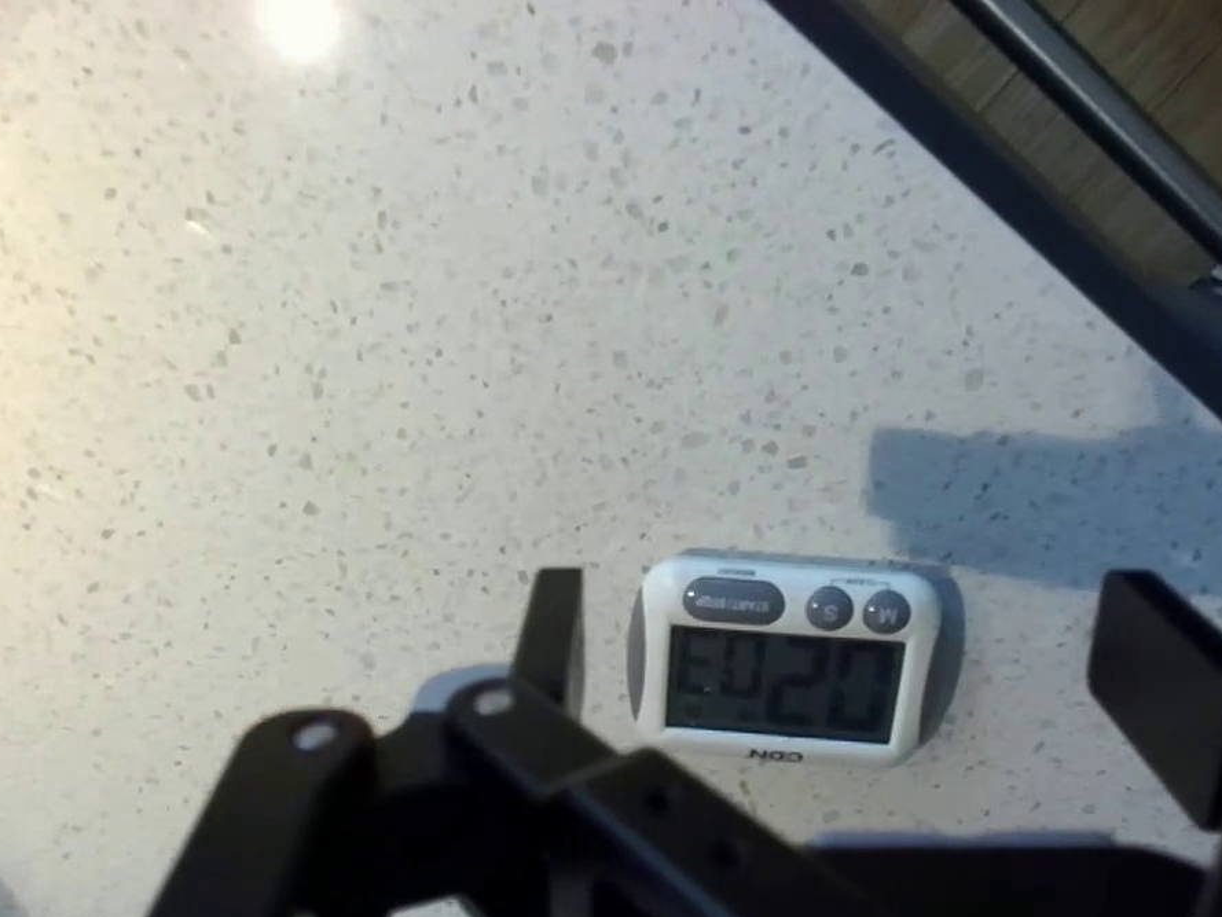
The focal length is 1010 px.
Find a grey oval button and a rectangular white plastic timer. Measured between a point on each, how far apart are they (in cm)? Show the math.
Grey oval button: at (733, 598), depth: about 27.1 cm
Rectangular white plastic timer: at (786, 663), depth: about 27.6 cm
Offset in the image plane: about 2.4 cm
Depth offset = 27.6 - 27.1 = 0.5 cm
Distance = sqrt(offset in the image plane^2 + depth offset^2) = sqrt(2.4^2 + 0.5^2) = 2.5 cm
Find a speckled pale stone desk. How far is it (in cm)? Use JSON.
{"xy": [337, 344], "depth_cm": 26.7}
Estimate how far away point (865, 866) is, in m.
0.091
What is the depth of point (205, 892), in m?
0.086
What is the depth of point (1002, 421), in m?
0.262
